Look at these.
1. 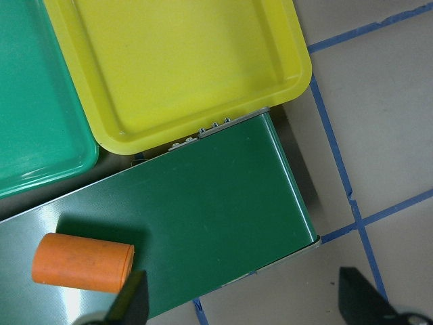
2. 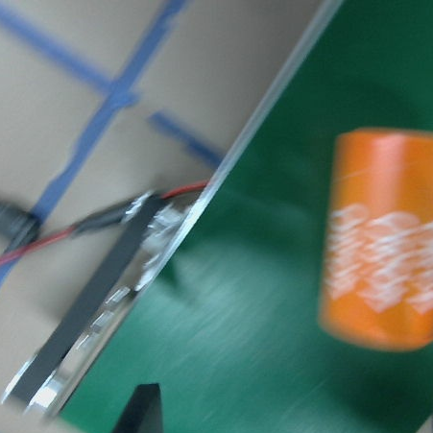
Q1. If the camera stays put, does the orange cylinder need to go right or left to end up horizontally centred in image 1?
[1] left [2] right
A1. [2] right

